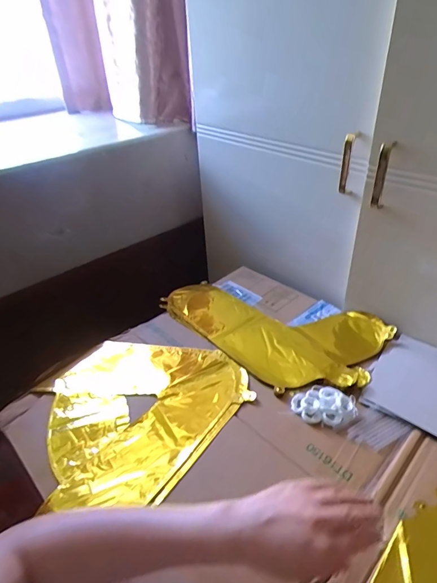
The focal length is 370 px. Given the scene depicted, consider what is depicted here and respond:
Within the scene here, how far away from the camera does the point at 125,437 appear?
530mm

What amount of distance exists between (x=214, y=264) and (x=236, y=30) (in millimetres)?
661

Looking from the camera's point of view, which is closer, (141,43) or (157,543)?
(157,543)

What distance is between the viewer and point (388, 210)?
59.9 centimetres

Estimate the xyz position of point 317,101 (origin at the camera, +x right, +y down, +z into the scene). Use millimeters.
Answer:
(361, -689, 1354)

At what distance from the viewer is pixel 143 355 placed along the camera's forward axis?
0.64 m

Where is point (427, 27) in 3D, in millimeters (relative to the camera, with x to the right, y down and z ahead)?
(280, -354, 498)

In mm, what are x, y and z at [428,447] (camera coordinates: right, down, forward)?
(281, 209, 497)

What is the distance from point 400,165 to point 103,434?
58.9 centimetres

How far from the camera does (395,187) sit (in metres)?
0.57

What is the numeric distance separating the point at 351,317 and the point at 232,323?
0.748 feet

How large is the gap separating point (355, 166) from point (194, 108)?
59.8cm

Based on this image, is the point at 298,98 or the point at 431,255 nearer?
the point at 431,255

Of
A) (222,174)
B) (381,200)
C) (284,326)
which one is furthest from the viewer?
(222,174)

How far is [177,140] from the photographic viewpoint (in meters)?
1.08

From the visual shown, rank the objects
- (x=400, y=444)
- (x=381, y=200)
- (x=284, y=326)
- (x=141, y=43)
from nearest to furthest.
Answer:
(x=400, y=444) < (x=381, y=200) < (x=284, y=326) < (x=141, y=43)

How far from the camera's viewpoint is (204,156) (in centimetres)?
95.2

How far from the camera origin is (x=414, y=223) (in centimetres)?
60.0

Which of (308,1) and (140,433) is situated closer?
(140,433)

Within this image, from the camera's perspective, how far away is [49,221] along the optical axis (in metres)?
0.94

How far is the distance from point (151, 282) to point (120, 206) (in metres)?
0.28

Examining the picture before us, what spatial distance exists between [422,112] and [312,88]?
91.0 centimetres

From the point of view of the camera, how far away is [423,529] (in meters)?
0.41
